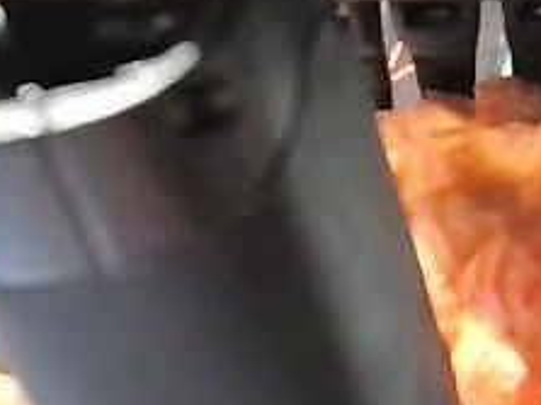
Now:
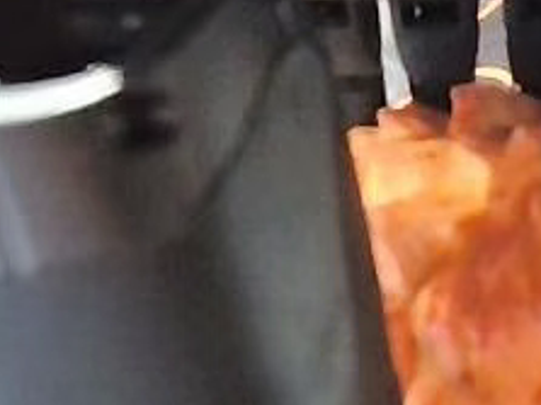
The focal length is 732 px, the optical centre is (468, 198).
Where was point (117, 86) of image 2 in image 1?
moved
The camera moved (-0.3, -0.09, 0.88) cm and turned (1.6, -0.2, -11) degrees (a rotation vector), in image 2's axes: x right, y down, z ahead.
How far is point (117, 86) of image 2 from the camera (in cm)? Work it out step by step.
Same point in image 1: it moved, so can't triangulate
Depth by eye ≈ 4.7 cm
